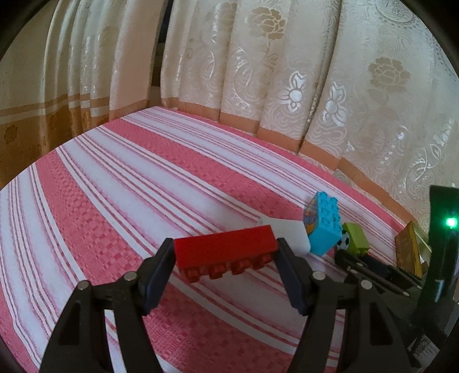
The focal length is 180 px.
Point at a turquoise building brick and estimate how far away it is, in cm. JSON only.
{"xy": [321, 217], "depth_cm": 15.8}
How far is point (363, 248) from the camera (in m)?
0.148
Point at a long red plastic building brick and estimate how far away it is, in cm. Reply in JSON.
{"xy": [235, 251], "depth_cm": 9.8}
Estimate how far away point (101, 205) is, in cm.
15.8
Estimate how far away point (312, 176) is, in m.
0.296
